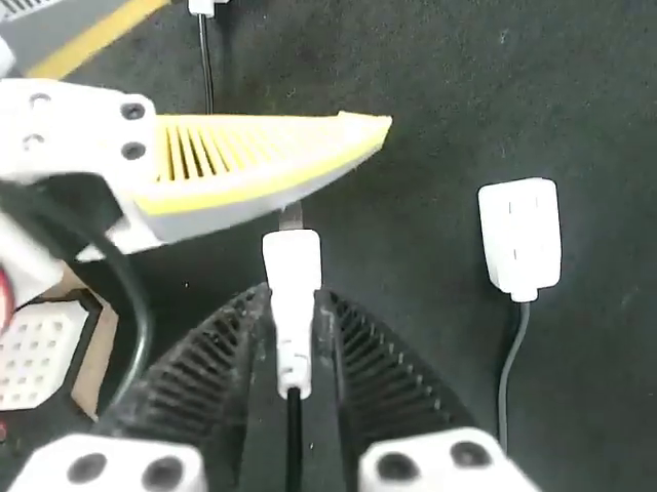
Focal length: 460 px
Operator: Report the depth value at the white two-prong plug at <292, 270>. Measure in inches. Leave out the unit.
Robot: 5.1
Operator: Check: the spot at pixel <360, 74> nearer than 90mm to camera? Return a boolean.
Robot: False
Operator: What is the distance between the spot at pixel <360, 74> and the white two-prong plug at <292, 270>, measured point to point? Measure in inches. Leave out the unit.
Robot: 4.9
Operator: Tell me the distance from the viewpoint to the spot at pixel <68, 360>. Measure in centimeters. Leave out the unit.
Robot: 24.1
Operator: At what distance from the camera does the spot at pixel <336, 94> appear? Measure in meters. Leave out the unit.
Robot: 0.219
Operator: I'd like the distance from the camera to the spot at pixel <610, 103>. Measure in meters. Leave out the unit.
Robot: 0.220
